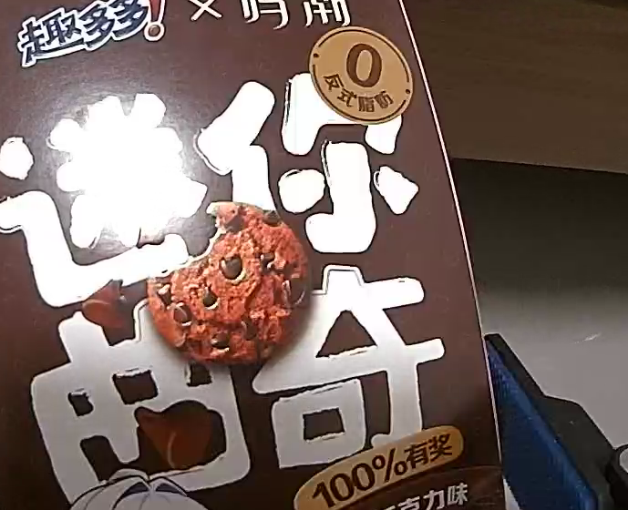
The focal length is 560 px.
how far away is point (392, 74) from the camera in this shot
(in mm) Tell me briefly.
It's about 102 millimetres away.
How far back from the lens is the brown cookie box seen at (231, 316)? (in mm) Tell me briefly.
89 millimetres from the camera.
In three-dimensional space, how far apart are point (182, 189) and the brown cookie box seen at (231, 316)? (in mm) Tell me briefly.
Close to 22 millimetres.
Could you tell me how far apart point (272, 121) and point (427, 356) really are? (in mm) Tell me briefly.
Straight line: 49 millimetres.
closer to camera: point (520, 323) or point (427, 356)? Tell me briefly.
It's point (427, 356).
